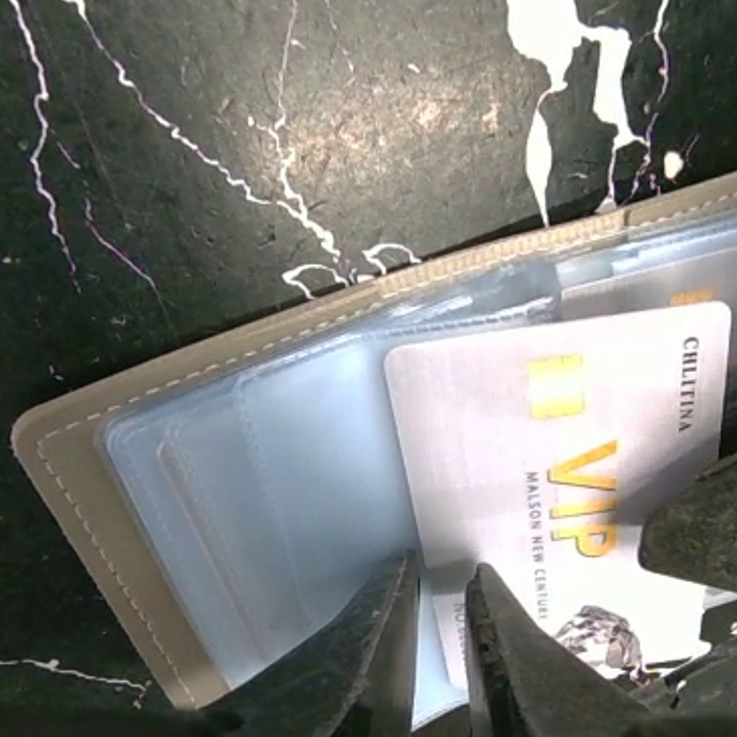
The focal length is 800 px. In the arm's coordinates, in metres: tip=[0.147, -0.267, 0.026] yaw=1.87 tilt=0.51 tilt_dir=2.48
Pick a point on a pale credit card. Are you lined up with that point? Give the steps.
Pale credit card: pixel (536, 429)
Spot straight below the gripper: (437, 573)
Offset right in the image ~ 0.015 m
Offset up in the image ~ 0.031 m
Image right, in the arm's axes = (cos(yaw), sin(yaw)) = (cos(1.87), sin(1.87)) = (-0.295, 0.956)
Image up, in the arm's axes = (-sin(yaw), cos(yaw)) = (-0.956, -0.295)
Move = offset right * image right + offset up * image up = 0.015 * (-0.295, 0.956) + 0.031 * (-0.956, -0.295) = (-0.034, 0.005) m
Target = tip + move = (0.147, -0.267) + (-0.034, 0.005) = (0.113, -0.262) m
Distance to move = sqrt((-0.034)**2 + 0.005**2) = 0.034 m
Lined up (within 0.02 m)? 0.034 >= 0.02, so no
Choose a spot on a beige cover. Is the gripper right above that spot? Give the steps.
Beige cover: pixel (55, 433)
Spot straight below the gripper: (437, 573)
Offset right in the image ~ -0.057 m
Offset up in the image ~ 0.039 m
Image right, in the arm's axes = (cos(yaw), sin(yaw)) = (cos(1.87), sin(1.87)) = (-0.295, 0.956)
Image up, in the arm's axes = (-sin(yaw), cos(yaw)) = (-0.956, -0.295)
Move = offset right * image right + offset up * image up = -0.057 * (-0.295, 0.956) + 0.039 * (-0.956, -0.295) = (-0.020, -0.066) m
Target = tip + move = (0.147, -0.267) + (-0.020, -0.066) = (0.127, -0.333) m
Distance to move = sqrt((-0.020)**2 + (-0.066)**2) = 0.069 m
Lined up (within 0.02 m)? 0.069 >= 0.02, so no
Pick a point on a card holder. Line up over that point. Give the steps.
Card holder: pixel (223, 479)
Spot straight below the gripper: (437, 573)
Offset right in the image ~ -0.036 m
Offset up in the image ~ 0.027 m
Image right, in the arm's axes = (cos(yaw), sin(yaw)) = (cos(1.87), sin(1.87)) = (-0.295, 0.956)
Image up, in the arm's axes = (-sin(yaw), cos(yaw)) = (-0.956, -0.295)
Move = offset right * image right + offset up * image up = -0.036 * (-0.295, 0.956) + 0.027 * (-0.956, -0.295) = (-0.015, -0.042) m
Target = tip + move = (0.147, -0.267) + (-0.015, -0.042) = (0.132, -0.309) m
Distance to move = sqrt((-0.015)**2 + (-0.042)**2) = 0.045 m
Lined up already (within 0.02 m)? 0.045 >= 0.02, so no
